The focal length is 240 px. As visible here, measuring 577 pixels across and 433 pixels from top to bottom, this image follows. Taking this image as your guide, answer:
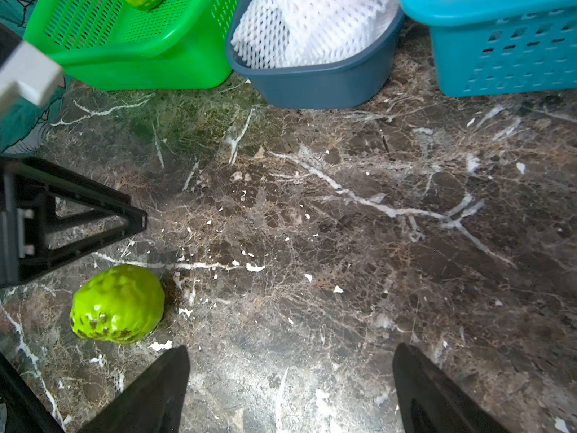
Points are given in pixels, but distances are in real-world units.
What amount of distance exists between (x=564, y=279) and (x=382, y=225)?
11.7 centimetres

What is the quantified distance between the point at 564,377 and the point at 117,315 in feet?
1.083

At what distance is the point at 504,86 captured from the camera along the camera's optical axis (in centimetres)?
18.7

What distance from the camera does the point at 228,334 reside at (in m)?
0.237

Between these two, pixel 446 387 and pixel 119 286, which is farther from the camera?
pixel 119 286

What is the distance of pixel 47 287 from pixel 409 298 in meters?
0.492

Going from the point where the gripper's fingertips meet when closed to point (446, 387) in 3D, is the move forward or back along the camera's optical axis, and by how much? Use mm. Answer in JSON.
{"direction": "back", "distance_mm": 25}

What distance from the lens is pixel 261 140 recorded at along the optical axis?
0.283 meters

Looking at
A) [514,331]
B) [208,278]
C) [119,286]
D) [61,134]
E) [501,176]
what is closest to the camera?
[514,331]

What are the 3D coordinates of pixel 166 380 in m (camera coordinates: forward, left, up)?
(0.078, 0.040, -0.051)

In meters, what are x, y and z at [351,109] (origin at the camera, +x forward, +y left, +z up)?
(0.250, -0.064, 0.101)

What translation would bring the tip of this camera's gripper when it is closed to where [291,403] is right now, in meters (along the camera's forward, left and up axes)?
(0.106, -0.002, -0.094)

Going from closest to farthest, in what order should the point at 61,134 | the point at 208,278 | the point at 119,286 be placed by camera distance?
the point at 119,286, the point at 208,278, the point at 61,134

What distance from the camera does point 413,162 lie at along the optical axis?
215mm

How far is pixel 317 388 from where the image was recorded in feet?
0.643

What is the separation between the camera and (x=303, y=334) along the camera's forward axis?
21.1 cm

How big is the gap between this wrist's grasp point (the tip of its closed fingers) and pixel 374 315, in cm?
12.5

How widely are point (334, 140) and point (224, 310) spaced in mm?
196

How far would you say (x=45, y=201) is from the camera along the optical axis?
0.492ft

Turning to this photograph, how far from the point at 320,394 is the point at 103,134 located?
18.81 inches

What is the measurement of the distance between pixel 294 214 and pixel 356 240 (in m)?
0.065

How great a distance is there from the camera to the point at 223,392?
22.3 cm

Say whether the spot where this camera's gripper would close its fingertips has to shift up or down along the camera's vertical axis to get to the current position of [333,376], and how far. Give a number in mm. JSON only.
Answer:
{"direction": "down", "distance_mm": 68}

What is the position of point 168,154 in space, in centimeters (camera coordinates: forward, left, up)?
(33.4, 16.5, 7.8)

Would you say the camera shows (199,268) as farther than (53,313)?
No

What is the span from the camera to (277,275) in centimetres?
23.4

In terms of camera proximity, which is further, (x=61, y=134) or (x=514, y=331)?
(x=61, y=134)
